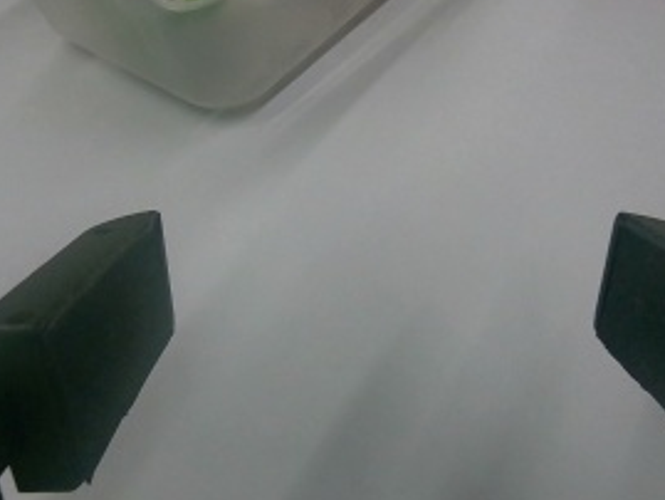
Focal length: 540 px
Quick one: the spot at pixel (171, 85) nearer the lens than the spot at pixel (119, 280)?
No.

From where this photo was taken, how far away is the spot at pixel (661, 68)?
Its depth is about 0.196 metres.

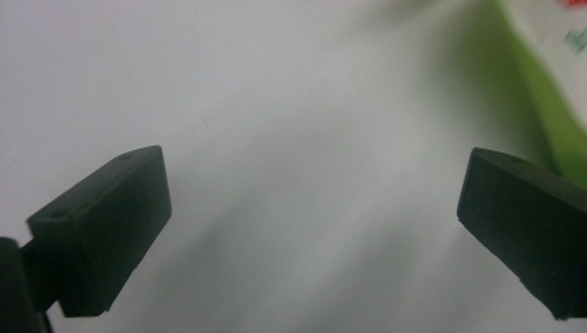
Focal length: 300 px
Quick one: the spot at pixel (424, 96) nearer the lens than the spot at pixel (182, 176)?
No.

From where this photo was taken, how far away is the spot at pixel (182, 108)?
Its depth is about 0.151 metres.

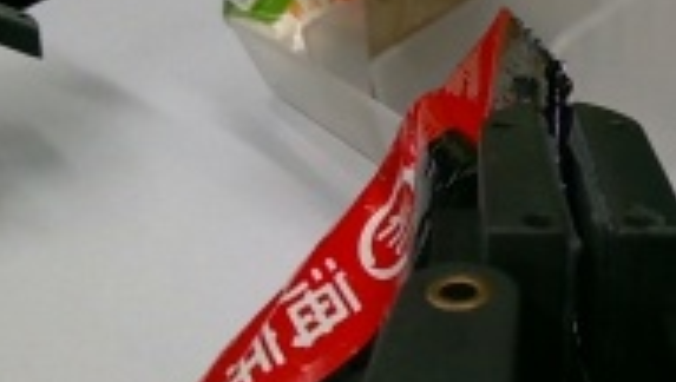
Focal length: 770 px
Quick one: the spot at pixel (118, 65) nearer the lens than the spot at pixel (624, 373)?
No.

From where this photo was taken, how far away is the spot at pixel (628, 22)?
Its depth is about 0.222 metres.

